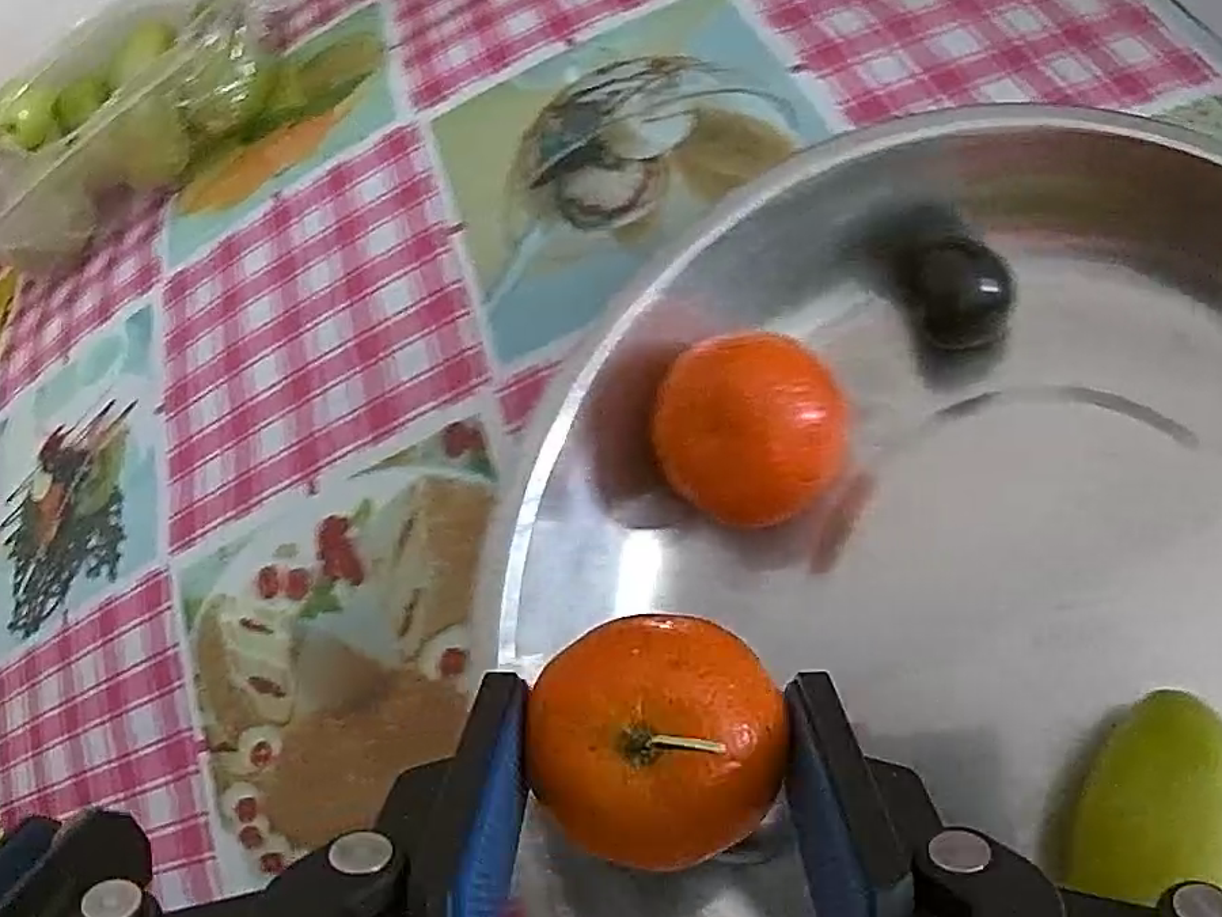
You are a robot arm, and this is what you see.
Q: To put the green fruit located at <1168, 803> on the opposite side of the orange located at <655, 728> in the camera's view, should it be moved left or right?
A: left
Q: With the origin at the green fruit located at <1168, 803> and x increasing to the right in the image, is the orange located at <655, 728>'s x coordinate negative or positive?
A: negative
